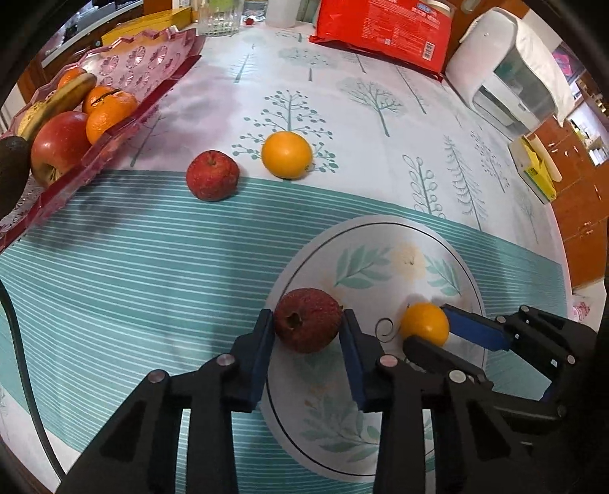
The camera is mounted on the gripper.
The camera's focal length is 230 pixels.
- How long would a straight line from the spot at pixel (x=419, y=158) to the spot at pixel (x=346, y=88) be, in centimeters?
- 12.4 cm
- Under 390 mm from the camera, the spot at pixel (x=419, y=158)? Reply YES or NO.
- YES
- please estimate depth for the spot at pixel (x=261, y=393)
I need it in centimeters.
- 7.5 cm
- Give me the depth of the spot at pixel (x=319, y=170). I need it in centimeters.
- 17.2 cm
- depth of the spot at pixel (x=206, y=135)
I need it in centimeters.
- 16.2 cm
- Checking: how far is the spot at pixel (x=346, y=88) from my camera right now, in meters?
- 0.227 m
